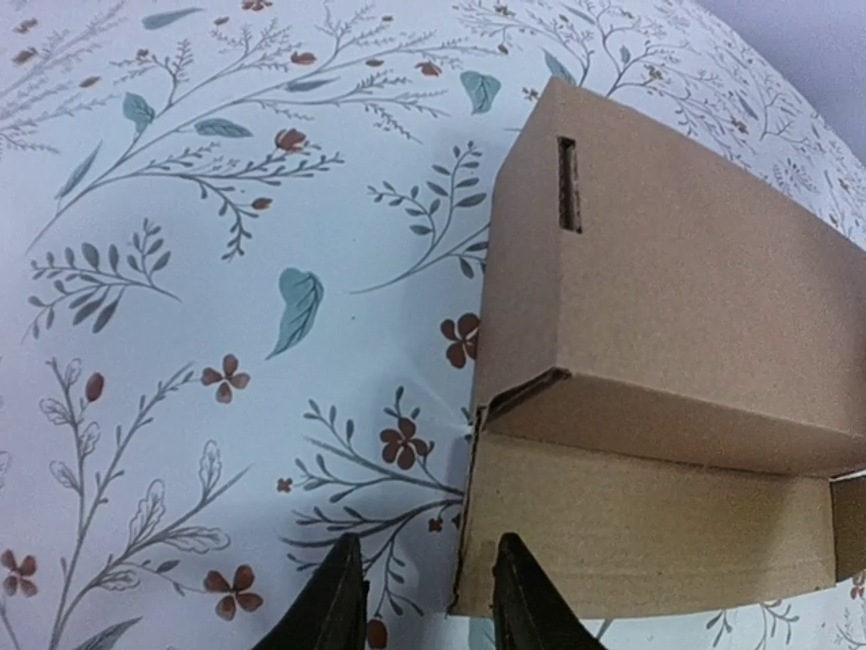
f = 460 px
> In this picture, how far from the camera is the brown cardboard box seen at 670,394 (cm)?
8.2 centimetres
